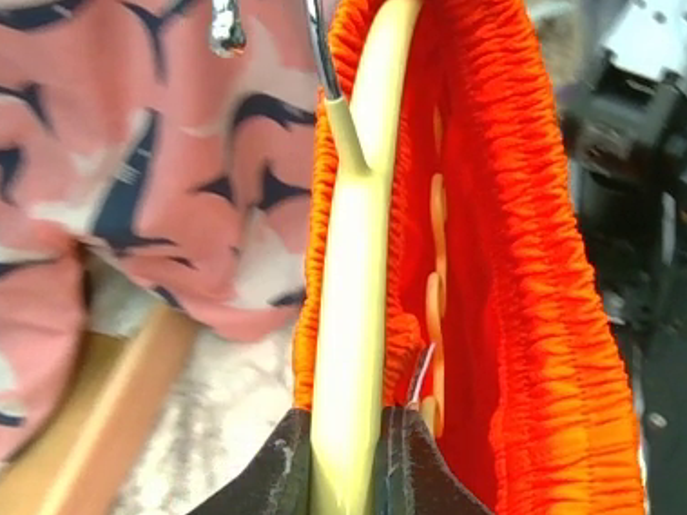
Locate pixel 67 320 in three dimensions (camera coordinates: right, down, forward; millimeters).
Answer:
(-198, 46, 578)

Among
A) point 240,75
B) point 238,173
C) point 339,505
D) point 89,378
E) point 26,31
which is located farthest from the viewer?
point 89,378

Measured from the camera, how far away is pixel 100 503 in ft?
1.746

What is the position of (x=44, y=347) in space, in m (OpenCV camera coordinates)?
(-0.215, 0.066, 0.577)

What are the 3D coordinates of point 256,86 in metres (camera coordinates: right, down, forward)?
(-0.054, -0.107, 0.510)

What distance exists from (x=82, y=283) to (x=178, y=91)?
18.9cm

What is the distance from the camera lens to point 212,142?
503 millimetres

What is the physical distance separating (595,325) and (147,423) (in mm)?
421

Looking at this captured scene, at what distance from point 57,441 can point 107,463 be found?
6.8 centimetres

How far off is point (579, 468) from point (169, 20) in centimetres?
35.1

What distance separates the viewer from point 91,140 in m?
0.498

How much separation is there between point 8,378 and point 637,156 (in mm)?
465

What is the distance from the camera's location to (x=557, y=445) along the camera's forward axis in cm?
22.3

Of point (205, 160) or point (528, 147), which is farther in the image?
point (205, 160)

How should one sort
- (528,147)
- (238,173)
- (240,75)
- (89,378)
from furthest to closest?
(89,378) > (238,173) > (240,75) > (528,147)

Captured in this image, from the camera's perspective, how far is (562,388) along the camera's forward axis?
0.227m

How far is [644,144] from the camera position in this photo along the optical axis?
0.504 metres

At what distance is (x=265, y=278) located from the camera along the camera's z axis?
598mm

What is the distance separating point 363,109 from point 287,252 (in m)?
0.434

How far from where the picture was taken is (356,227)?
0.472ft

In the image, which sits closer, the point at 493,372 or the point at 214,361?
the point at 493,372

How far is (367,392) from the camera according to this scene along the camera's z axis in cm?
12.7

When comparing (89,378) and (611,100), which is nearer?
(611,100)
